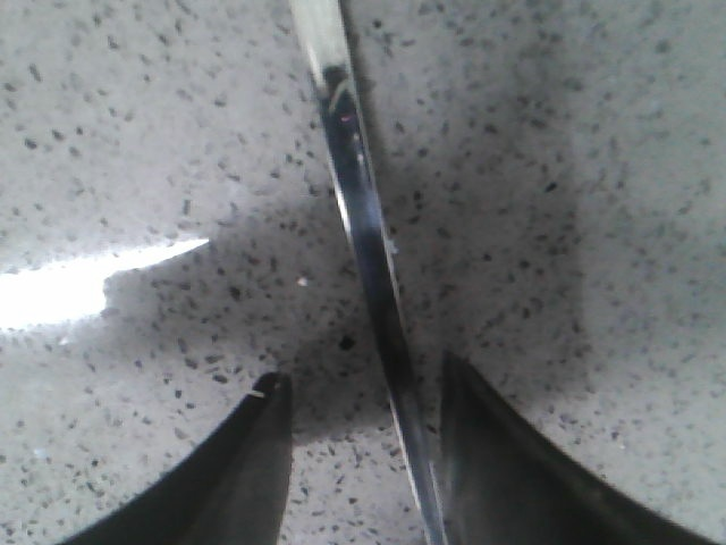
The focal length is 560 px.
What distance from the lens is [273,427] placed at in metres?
0.097

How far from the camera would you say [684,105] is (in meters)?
0.118

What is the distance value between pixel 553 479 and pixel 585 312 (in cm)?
6.3

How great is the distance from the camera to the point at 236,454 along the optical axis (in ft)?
0.269

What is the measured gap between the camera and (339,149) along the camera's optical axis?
11.3 cm

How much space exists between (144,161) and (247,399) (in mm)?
51

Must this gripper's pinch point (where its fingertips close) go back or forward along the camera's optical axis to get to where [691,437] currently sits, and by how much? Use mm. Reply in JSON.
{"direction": "forward", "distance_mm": 24}

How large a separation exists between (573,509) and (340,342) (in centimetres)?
6.7

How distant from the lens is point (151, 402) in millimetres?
126

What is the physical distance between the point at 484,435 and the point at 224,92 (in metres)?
0.078

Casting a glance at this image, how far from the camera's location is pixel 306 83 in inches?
4.33

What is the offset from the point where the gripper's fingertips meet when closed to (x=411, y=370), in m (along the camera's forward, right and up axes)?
(0.011, 0.009, 0.007)

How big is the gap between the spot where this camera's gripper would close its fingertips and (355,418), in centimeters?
1.7

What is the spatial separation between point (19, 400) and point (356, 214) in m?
0.084

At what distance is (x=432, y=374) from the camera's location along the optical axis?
0.130 meters

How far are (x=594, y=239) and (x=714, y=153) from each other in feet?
0.099

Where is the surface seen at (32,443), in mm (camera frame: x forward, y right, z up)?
(126, -73, -41)

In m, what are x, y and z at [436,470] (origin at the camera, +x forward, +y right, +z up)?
(0.137, 0.019, -0.051)

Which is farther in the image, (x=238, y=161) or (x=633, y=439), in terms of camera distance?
(x=633, y=439)

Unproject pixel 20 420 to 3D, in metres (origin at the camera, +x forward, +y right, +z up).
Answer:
(0.124, -0.075, -0.036)

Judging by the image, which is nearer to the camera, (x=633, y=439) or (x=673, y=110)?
(x=673, y=110)

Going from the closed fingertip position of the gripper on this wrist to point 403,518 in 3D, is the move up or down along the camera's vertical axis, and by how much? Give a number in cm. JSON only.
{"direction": "down", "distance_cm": 3.3}

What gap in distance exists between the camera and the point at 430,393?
0.431 ft

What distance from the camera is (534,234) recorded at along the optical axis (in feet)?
0.402
